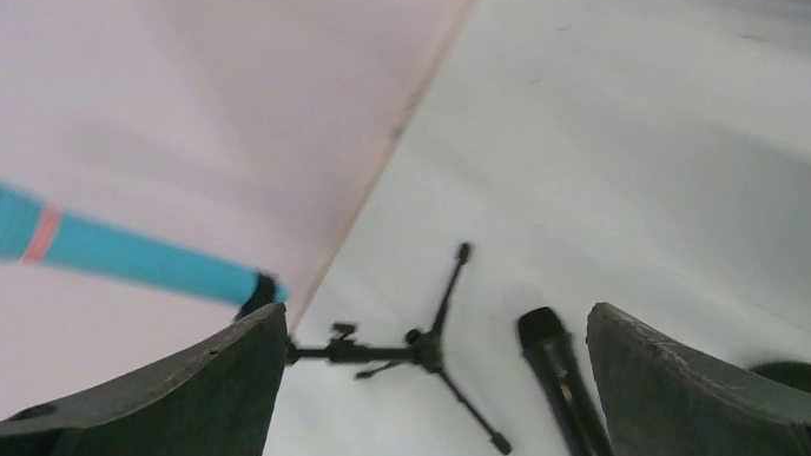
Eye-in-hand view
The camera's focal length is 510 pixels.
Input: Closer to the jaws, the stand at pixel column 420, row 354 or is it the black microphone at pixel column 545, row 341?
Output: If you compare the stand at pixel column 420, row 354 and the black microphone at pixel column 545, row 341, the one nearest the gripper jaws is the black microphone.
